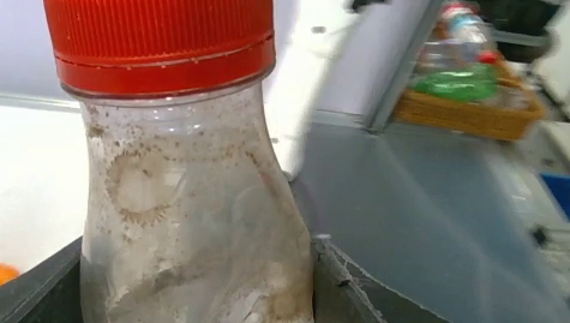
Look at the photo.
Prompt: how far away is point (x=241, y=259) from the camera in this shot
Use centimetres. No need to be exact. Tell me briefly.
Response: Point (x=241, y=259) lies at roughly 10 cm from the camera.

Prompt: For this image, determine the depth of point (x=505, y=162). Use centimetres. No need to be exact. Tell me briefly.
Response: From the viewpoint of this photo, point (x=505, y=162) is 96 cm away.

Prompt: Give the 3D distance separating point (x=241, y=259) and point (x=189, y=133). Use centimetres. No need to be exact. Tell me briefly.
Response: distance from point (x=241, y=259) to point (x=189, y=133) is roughly 3 cm

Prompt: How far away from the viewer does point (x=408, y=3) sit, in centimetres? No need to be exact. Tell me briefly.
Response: In this image, the depth of point (x=408, y=3) is roughly 81 cm.

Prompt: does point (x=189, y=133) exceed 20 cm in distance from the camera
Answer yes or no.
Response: no

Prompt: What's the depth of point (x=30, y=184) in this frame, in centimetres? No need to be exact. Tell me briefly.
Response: In this image, the depth of point (x=30, y=184) is roughly 65 cm.

